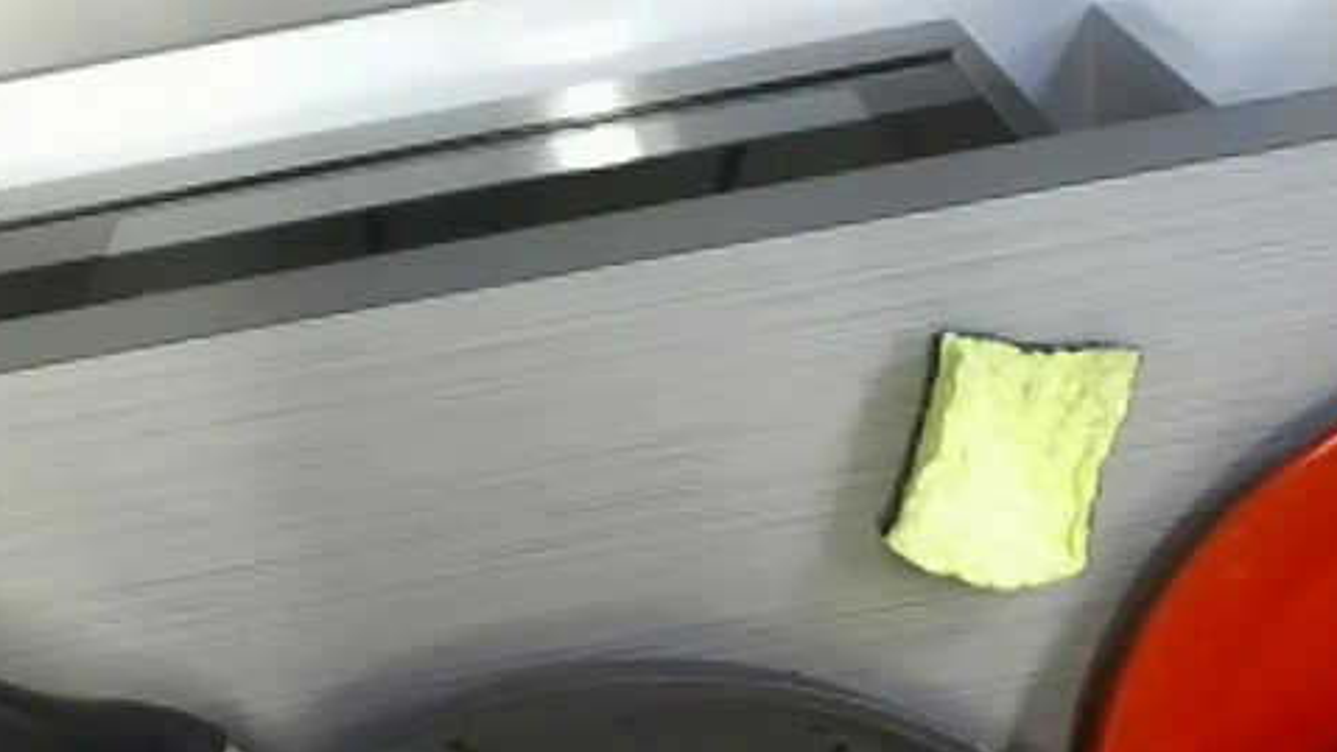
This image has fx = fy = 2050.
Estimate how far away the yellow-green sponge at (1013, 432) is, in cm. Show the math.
Actual size ≈ 6.7 cm
Edges: (973, 587), (1037, 344)
Size in the image = √((1037 − 973)² + (587 − 344)²) = 251 px
Distance from the camera = focal length × actual size ÷ size in the image = 2050 × 6.7 ÷ 251 = 54.7 cm
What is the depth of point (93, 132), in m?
0.96
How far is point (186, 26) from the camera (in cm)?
131.4
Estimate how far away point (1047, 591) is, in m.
0.56
